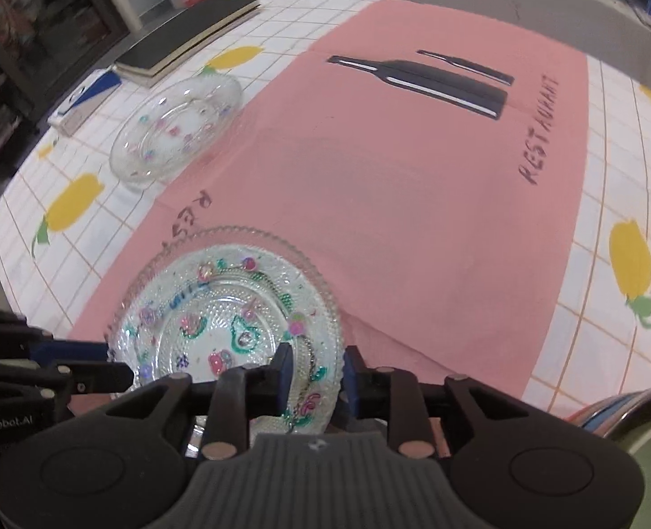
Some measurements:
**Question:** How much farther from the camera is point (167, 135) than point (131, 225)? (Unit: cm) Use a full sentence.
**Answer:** The depth gap between point (131, 225) and the farther point (167, 135) is 4.1 centimeters.

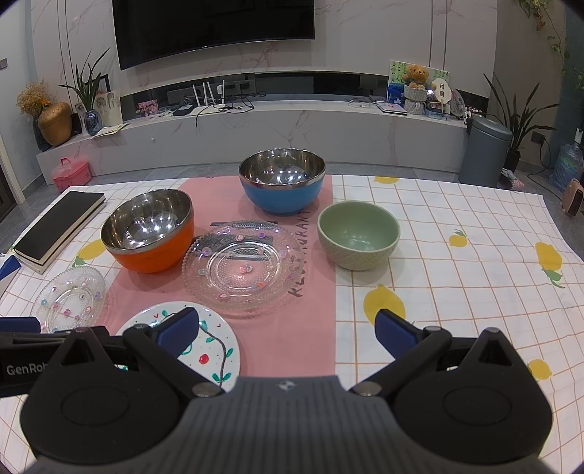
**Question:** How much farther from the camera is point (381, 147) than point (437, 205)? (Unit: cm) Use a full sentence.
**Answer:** The depth gap between point (437, 205) and the farther point (381, 147) is 94.1 centimeters.

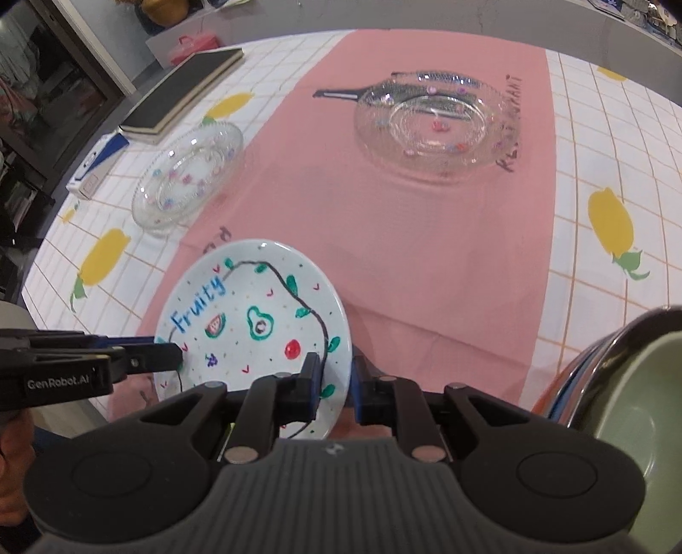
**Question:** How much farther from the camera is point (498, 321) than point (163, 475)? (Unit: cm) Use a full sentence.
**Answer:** The depth gap between point (163, 475) and the farther point (498, 321) is 13.5 centimeters.

